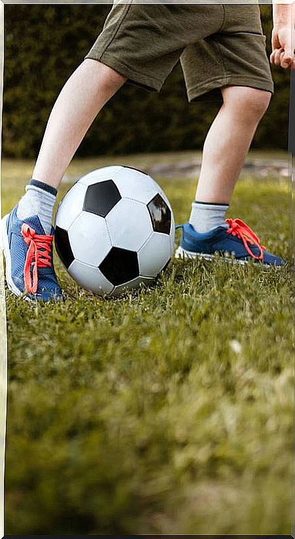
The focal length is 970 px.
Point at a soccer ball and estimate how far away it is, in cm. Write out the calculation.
Location: (114, 230)
Endpoints: (103, 294), (126, 167)
Apparent size = √((126 - 103)² + (294 - 167)²) = 129 px
Real size ≈ 21.5 cm
Distance = focal length · real size / apparent size = 970 · 21.5 / 129 = 161.7 cm
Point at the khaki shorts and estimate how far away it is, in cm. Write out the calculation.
Location: (188, 42)
Endpoints: (97, 38), (266, 55)
Apparent size = √((266 - 97)² + (55 - 38)²) = 170 px
Real size ≈ 29.1 cm
Distance = focal length · real size / apparent size = 970 · 29.1 / 170 = 166.0 cm
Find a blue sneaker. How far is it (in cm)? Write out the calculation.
Location: (225, 244)
Endpoints: (182, 239), (285, 262)
Apparent size = √((285 - 182)² + (262 - 239)²) = 106 px
Real size ≈ 19.7 cm
Distance = focal length · real size / apparent size = 970 · 19.7 / 106 = 180.3 cm
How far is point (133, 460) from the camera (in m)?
1.112
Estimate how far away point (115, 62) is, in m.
1.598
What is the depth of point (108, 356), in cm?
132.0
